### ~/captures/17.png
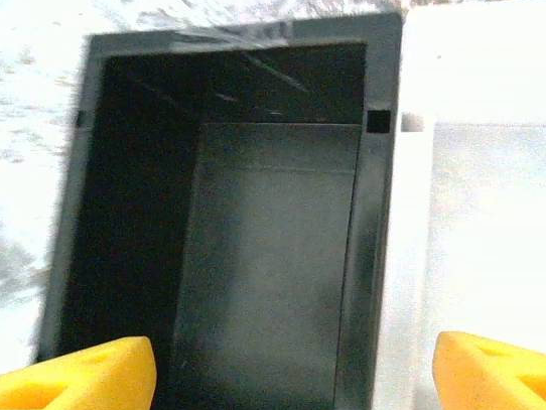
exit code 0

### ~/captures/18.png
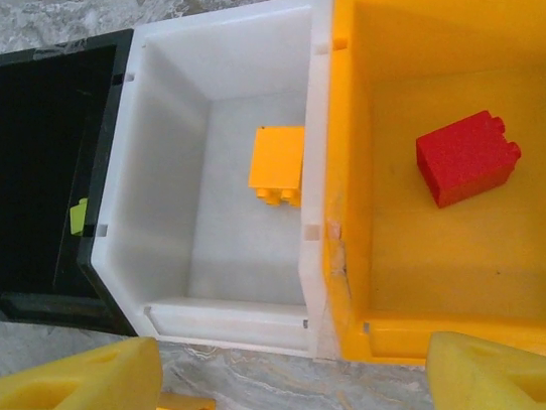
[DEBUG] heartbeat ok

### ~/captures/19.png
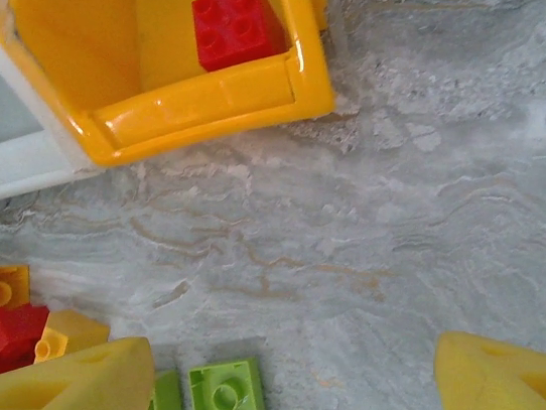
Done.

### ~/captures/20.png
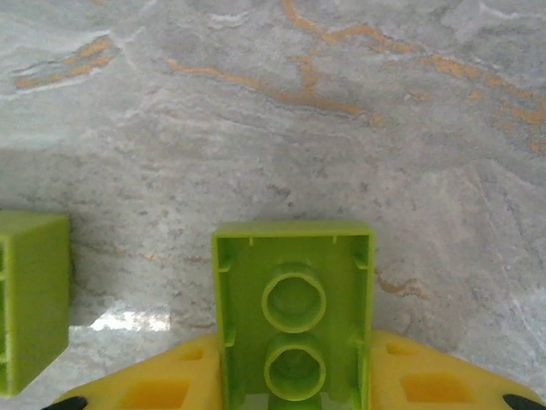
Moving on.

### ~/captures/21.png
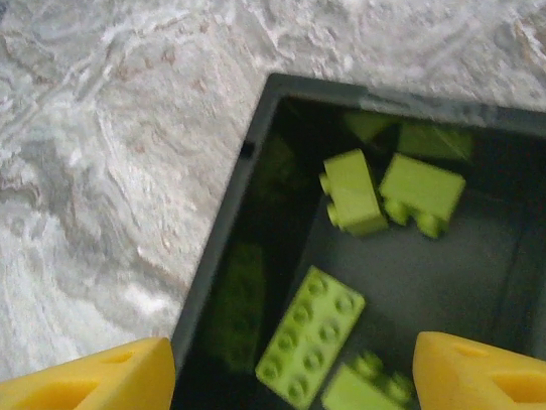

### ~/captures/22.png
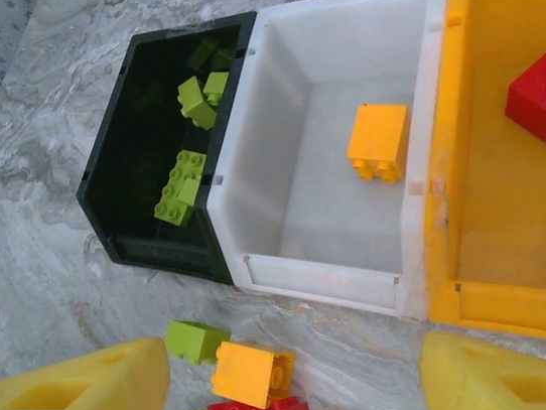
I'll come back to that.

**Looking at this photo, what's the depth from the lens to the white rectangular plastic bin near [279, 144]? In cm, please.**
In this image, the depth of the white rectangular plastic bin near [279, 144] is roughly 28.1 centimeters.

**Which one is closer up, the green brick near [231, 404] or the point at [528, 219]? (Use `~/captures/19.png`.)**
Looking at the green brick near [231, 404] and the point at [528, 219], the camera sits closer to the point at [528, 219].

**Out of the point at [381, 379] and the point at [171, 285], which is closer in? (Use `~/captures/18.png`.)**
Of the point at [381, 379] and the point at [171, 285], the shallower in depth is the point at [381, 379].

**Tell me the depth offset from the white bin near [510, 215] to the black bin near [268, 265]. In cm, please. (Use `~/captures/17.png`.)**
With the white bin near [510, 215] set to zero depth, the black bin near [268, 265] sits at 3.5 centimeters.

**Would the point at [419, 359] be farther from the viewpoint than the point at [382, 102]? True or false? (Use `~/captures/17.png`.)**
true

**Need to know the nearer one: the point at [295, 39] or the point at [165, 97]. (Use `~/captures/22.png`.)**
Looking at the point at [295, 39] and the point at [165, 97], the camera sits closer to the point at [295, 39].

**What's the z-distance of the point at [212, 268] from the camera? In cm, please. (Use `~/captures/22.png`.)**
The point at [212, 268] has a depth from the camera of 26.3 centimeters.

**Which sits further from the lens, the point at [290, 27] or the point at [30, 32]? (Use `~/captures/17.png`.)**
When the point at [30, 32] and the point at [290, 27] are compared by camera distance, the farther is the point at [30, 32].

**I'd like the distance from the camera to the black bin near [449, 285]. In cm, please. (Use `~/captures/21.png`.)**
From where the picture was taken, the black bin near [449, 285] is about 18.3 centimeters away.

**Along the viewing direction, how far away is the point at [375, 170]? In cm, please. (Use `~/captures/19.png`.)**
The depth at the point at [375, 170] is 18.1 centimeters.

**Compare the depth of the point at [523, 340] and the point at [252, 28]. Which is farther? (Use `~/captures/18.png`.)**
Ranking the point at [523, 340] and the point at [252, 28] by depth, the farther comes out as the point at [252, 28].

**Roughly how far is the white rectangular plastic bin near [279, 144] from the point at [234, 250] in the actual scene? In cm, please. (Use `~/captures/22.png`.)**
The actual distance between the white rectangular plastic bin near [279, 144] and the point at [234, 250] is close to 8.5 centimeters.

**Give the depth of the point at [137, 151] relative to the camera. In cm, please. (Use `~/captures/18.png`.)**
Looking through the camera, the point at [137, 151] is about 22.5 centimeters away.

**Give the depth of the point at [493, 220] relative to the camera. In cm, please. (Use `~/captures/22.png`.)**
The photo places the point at [493, 220] at a depth of 22.5 centimeters.

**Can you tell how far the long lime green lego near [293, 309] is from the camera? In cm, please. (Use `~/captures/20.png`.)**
The camera is separated from the long lime green lego near [293, 309] by 8.5 centimeters.

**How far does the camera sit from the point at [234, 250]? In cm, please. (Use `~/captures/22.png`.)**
From where the picture was taken, the point at [234, 250] is about 24.4 centimeters away.

